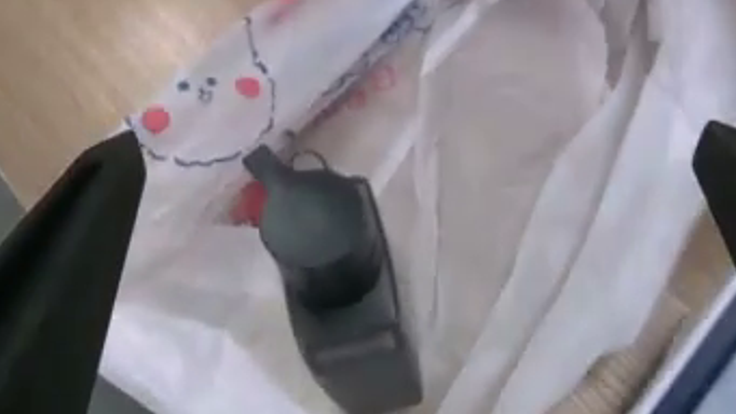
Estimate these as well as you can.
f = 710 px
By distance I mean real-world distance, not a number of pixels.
Question: The point at (445, 238) is how far from the point at (538, 76)? A rough figure will do.
Answer: Close to 10 centimeters.

Question: How far away from the viewer does the point at (445, 238) sit? A rough figure will do.
Answer: It's 32 centimeters away.

Question: the depth at the point at (484, 3)? A rough figure will do.
Answer: It's roughly 37 centimeters from the lens.

Question: What's the extra depth of the point at (3, 52) beyond the point at (538, 76)? A rough figure will do.
Answer: Depth difference is 7 centimeters.

Question: So how far away from us is the point at (510, 190) in this picture? A rough figure will do.
Answer: Somewhere near 33 centimeters.

Question: Tell me the distance between the camera and the point at (275, 63). A rough figure will do.
Answer: 32 centimeters from the camera.

